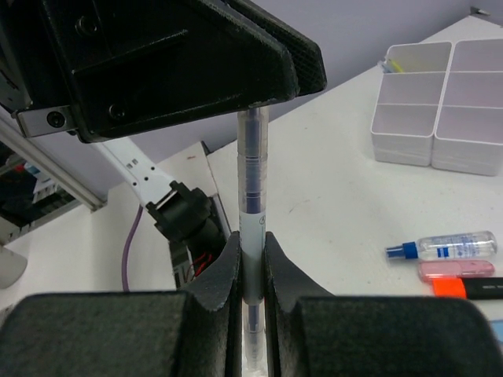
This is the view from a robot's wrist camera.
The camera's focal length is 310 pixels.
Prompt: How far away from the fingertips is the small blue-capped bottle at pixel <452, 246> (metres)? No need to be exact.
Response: 0.36

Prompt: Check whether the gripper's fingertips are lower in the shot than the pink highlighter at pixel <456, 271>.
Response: no

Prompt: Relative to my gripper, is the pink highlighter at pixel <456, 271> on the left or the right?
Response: right

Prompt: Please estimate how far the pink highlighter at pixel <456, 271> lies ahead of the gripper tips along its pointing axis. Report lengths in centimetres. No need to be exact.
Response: 9

